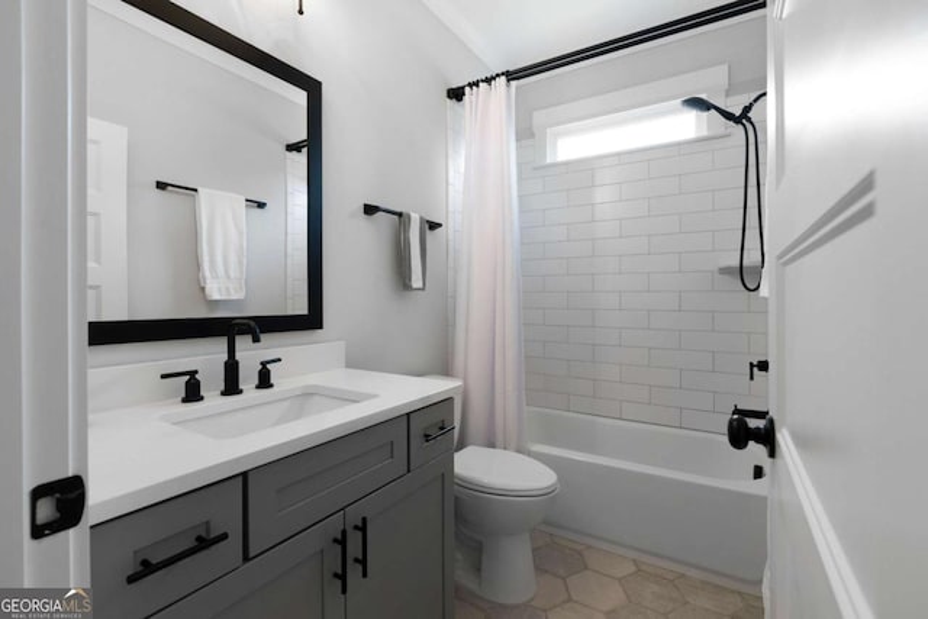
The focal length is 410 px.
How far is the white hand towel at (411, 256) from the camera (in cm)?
195.7
